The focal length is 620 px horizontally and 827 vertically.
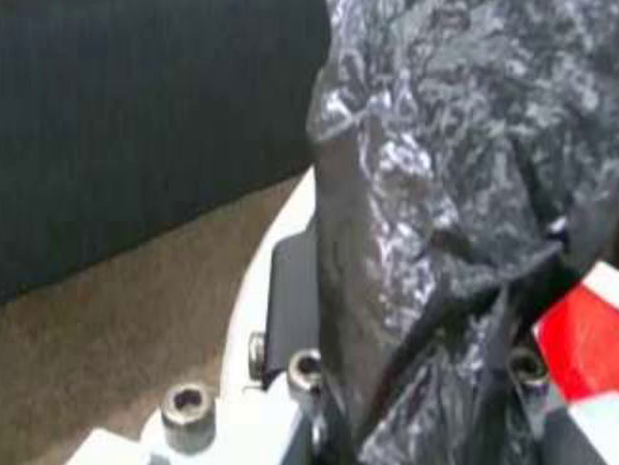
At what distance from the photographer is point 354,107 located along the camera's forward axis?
8.8cm

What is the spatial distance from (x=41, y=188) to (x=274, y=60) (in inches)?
5.50

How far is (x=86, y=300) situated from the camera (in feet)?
1.831

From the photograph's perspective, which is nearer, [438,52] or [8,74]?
[438,52]

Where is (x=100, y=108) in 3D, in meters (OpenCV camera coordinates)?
(-0.104, -0.046, 0.312)

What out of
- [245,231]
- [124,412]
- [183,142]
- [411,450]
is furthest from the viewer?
[245,231]

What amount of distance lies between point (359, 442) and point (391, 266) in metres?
0.018

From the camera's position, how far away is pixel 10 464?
1.547ft

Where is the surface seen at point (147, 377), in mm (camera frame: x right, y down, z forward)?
(-138, 93, 539)

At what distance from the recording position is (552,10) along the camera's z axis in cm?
8.5

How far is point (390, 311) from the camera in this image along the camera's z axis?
8.1 cm

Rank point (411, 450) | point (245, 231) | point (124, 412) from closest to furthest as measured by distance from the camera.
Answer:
point (411, 450) < point (124, 412) < point (245, 231)

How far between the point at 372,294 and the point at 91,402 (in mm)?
479

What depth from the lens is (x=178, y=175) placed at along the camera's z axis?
0.369 m

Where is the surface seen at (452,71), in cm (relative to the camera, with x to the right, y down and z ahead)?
(1.9, -1.6, 8.3)

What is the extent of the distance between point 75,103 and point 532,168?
26.5 cm

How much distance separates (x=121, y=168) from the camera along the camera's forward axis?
340 millimetres

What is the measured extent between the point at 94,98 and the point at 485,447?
0.880ft

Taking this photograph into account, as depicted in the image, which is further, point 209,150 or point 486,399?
point 209,150

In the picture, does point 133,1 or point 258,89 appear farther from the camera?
point 258,89

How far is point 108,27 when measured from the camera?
29.6 cm

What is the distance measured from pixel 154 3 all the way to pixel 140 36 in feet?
0.046

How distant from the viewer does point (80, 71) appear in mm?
297
